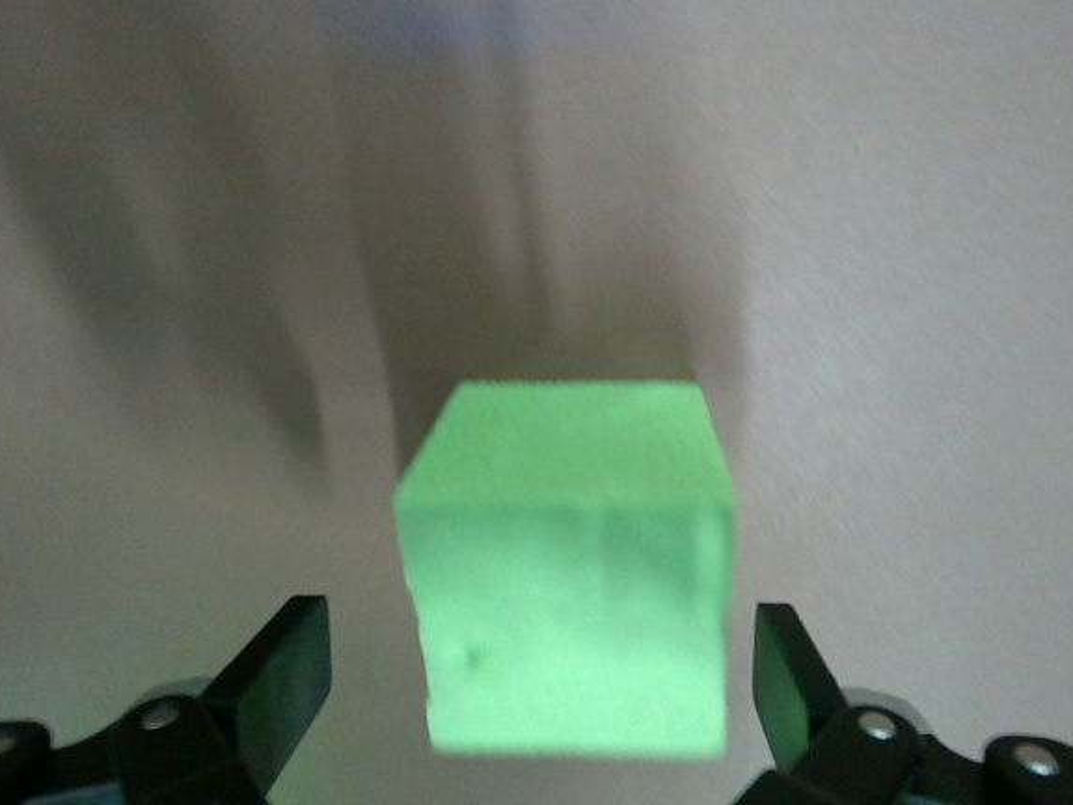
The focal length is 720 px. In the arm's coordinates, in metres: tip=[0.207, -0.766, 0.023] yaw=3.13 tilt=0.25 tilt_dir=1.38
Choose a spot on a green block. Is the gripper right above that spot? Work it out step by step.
Green block: pixel (565, 507)
Where the gripper would land: (543, 638)
Error right in the image ≈ 0.008 m
Error up in the image ≈ 0.047 m
Image right, in the arm's axes = (cos(yaw), sin(yaw)) = (cos(3.13), sin(3.13)) = (-1.000, 0.012)
Image up, in the arm's axes = (-sin(yaw), cos(yaw)) = (-0.012, -1.000)
Move = error right × image right + error up × image up = 0.008 × (-1.000, 0.012) + 0.047 × (-0.012, -1.000) = (-0.009, -0.047) m
Goal = tip + move = (0.207, -0.766) + (-0.009, -0.047) = (0.198, -0.813) m
Length of the move = √((-0.009)² + (-0.047)²) = 0.048 m
Lined up (within 0.02 m)? 0.048 ≥ 0.02, so no
